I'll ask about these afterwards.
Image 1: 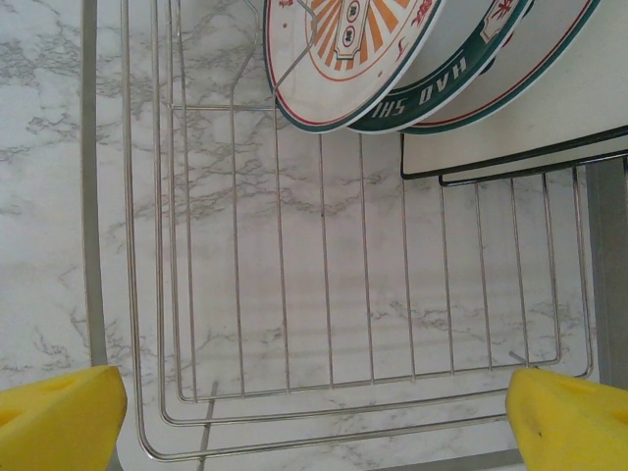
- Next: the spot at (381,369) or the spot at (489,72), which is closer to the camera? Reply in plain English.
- Looking at the spot at (381,369) and the spot at (489,72), the camera sits closer to the spot at (489,72).
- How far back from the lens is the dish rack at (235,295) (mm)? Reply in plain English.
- The depth at the dish rack at (235,295) is 280 mm.
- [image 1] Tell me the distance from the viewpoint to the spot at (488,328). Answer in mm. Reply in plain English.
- The estimated depth of the spot at (488,328) from the camera is 309 mm.
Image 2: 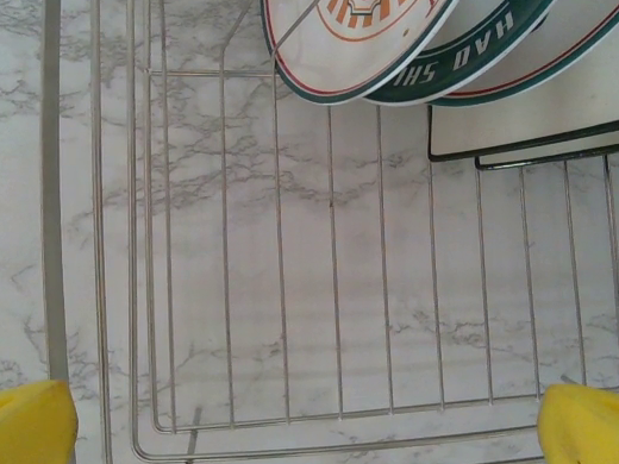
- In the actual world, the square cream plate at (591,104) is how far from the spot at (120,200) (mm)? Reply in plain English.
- The distance of the square cream plate at (591,104) from the spot at (120,200) is about 247 mm.
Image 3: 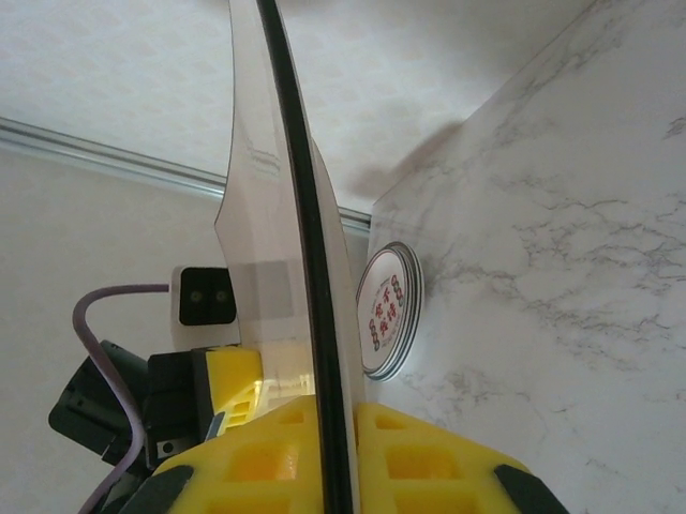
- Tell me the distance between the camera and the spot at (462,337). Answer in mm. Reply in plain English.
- Along the camera's viewing axis, the spot at (462,337) is 465 mm out.
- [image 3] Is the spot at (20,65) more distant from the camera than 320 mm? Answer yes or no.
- yes
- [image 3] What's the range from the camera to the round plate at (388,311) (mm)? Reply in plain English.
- Relative to the camera, the round plate at (388,311) sits at a depth of 591 mm.
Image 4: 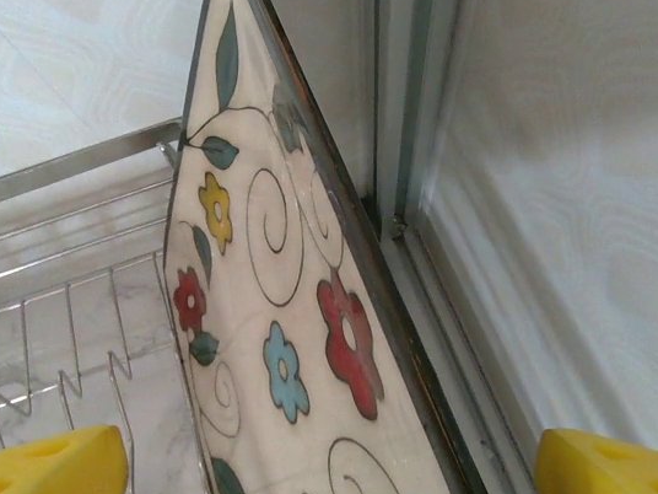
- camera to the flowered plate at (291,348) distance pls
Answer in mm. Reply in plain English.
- The flowered plate at (291,348) sits 157 mm from the camera.
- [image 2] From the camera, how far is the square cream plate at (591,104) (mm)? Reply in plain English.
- The square cream plate at (591,104) sits 206 mm from the camera.
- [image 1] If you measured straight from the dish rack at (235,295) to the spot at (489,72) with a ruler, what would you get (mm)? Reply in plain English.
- The distance from the dish rack at (235,295) to the spot at (489,72) is 214 mm.
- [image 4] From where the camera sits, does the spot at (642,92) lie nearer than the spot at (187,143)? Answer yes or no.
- yes
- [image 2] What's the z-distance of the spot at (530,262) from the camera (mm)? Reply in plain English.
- Measured from the camera, the spot at (530,262) is 308 mm away.
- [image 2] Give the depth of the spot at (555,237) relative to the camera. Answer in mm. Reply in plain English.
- From where the picture was taken, the spot at (555,237) is about 312 mm away.
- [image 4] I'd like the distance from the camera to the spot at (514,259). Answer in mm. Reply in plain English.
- The depth at the spot at (514,259) is 239 mm.
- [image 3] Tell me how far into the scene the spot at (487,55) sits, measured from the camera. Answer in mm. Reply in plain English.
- The estimated depth of the spot at (487,55) from the camera is 452 mm.
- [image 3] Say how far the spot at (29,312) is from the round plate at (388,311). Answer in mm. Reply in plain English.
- Taking depth into account, the spot at (29,312) and the round plate at (388,311) are 553 mm apart.
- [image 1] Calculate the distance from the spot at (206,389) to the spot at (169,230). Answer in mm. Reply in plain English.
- Measured in 3D, the distance from the spot at (206,389) to the spot at (169,230) is 116 mm.
